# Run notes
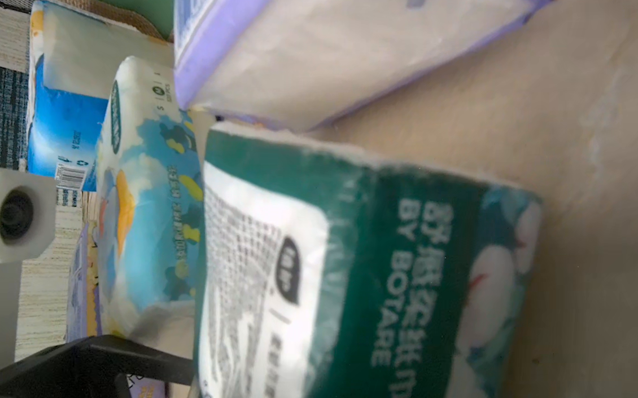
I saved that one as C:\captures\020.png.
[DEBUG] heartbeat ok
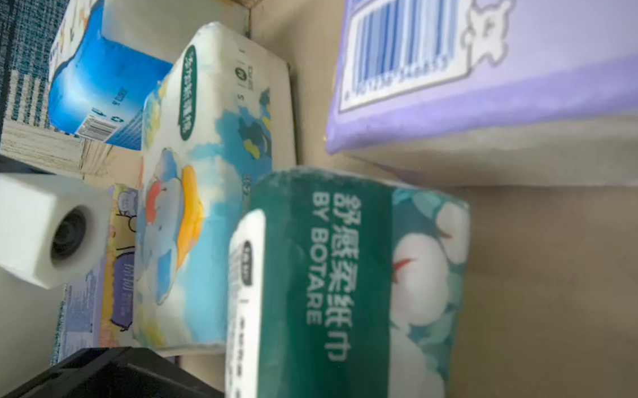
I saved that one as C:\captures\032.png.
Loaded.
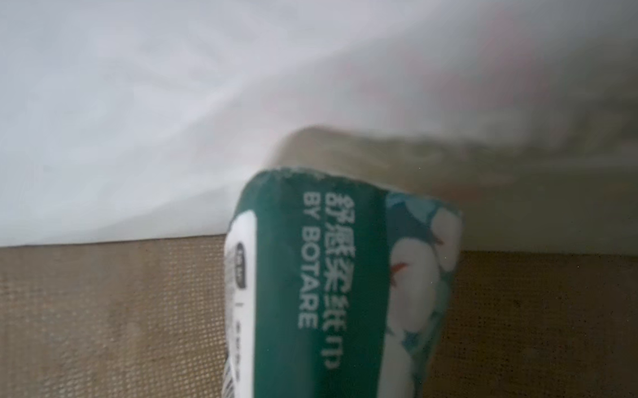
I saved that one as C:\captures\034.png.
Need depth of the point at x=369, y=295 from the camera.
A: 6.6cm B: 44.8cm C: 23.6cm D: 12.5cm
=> A
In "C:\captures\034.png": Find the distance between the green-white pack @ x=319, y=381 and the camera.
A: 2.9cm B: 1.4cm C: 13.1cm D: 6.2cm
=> D
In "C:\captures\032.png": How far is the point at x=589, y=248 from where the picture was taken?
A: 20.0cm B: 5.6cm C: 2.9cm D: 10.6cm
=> D
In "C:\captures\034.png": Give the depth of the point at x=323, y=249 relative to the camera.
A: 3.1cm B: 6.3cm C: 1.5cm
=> B
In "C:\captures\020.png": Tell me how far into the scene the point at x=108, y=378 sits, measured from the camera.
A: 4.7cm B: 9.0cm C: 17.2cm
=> C
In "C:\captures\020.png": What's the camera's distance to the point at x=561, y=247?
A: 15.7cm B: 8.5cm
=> B
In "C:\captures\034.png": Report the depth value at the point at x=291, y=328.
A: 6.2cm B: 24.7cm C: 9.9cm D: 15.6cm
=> A
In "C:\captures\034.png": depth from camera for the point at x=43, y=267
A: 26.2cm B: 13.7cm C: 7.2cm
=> B
